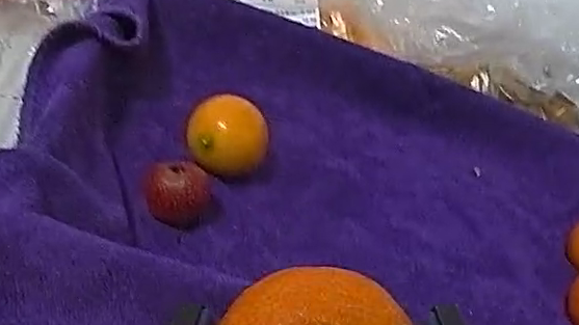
toward the purple terry towel at 399,175, the camera-relative depth direction for the small red fruit at 174,190: farther
The horizontal direction the purple terry towel at 399,175 must move in the image to reach the small red fruit at 174,190 is left.
